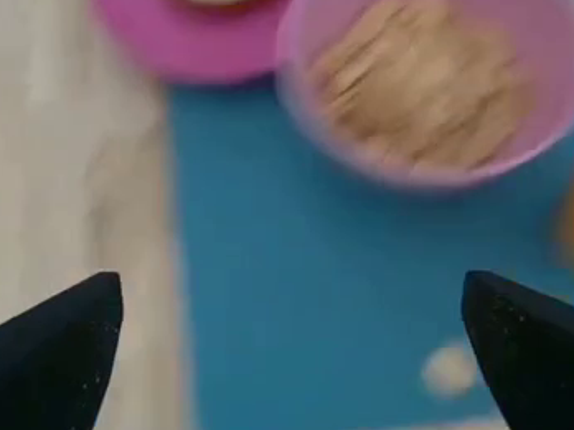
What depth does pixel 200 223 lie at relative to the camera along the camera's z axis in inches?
12.64

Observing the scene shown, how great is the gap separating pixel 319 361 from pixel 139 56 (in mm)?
217

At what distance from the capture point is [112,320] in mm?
98

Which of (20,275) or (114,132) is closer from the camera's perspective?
(20,275)

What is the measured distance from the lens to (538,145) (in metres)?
0.253

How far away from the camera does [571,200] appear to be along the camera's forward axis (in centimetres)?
27.3

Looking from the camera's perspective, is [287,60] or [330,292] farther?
[330,292]

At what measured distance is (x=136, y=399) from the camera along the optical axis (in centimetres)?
29.0

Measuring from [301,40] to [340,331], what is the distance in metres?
0.160

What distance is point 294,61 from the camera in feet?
0.919

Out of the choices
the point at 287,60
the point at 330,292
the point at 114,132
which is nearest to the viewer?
the point at 287,60

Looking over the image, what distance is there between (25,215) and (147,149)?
0.292 feet

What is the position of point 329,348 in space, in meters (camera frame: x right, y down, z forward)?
(0.022, 0.071, 0.291)

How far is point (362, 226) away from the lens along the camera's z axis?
31.3cm

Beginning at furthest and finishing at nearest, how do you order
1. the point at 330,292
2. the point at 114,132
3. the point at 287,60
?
the point at 114,132 > the point at 330,292 > the point at 287,60

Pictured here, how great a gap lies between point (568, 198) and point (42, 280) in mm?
298

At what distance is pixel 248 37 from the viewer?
0.352 metres

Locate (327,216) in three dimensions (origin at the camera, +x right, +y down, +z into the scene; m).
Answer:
(0.023, 0.001, 0.316)

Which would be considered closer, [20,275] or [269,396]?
[269,396]

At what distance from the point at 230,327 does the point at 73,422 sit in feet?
0.717

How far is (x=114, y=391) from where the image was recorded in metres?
0.292

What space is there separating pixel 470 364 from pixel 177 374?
0.509ft

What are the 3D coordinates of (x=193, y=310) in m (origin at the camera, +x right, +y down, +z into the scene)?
(-0.053, 0.054, 0.303)
